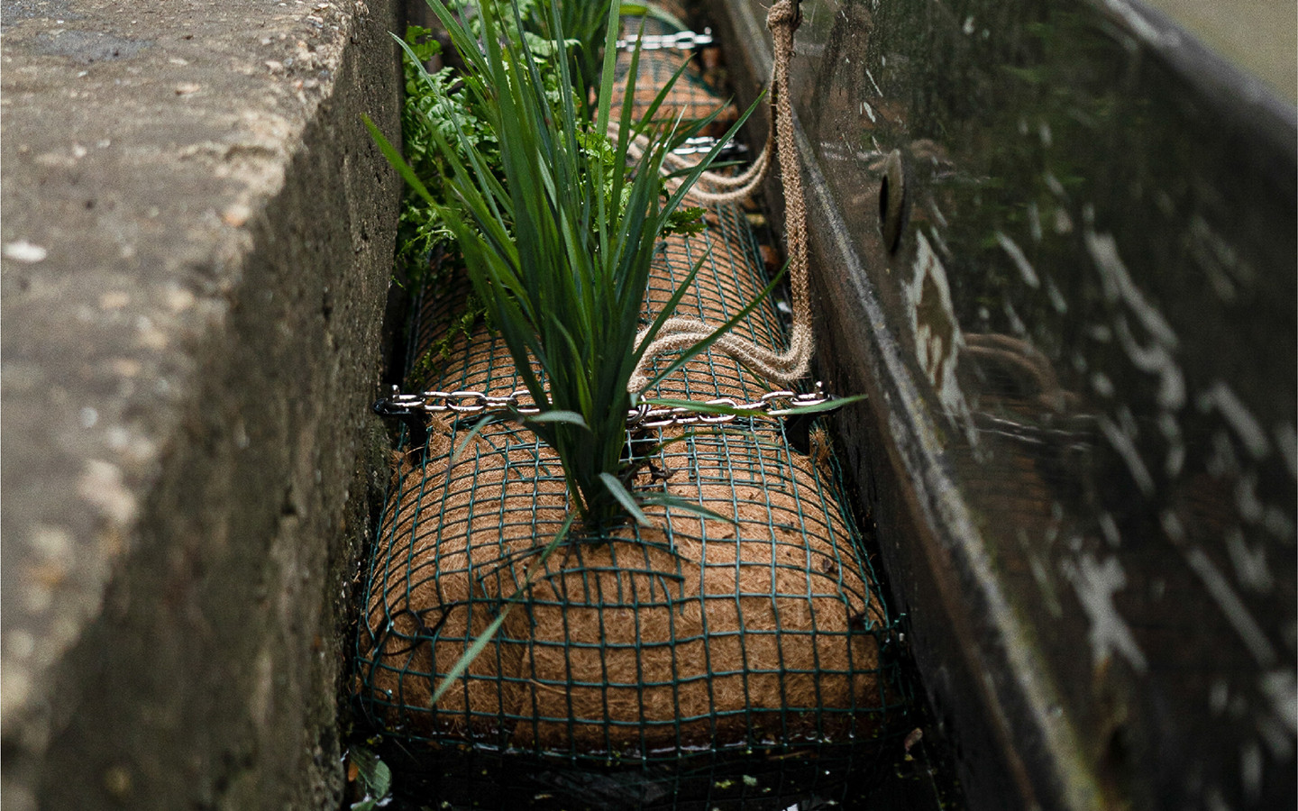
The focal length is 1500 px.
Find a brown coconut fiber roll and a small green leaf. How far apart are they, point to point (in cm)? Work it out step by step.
Brown coconut fiber roll: at (627, 588), depth ≈ 92.5 cm
Small green leaf: at (684, 506), depth ≈ 87.5 cm
Offset across the image ≈ 6.4 cm
Depth offset = 92.5 - 87.5 = 5.0 cm
Straight-line distance = √(offset across the image² + depth offset²) = √(6.4² + 5.0²) = 8.1 cm
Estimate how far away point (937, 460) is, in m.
0.88
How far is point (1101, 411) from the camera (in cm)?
68.9
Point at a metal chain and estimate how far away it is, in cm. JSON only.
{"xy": [635, 416], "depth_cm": 100.6}
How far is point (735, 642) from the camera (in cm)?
91.3
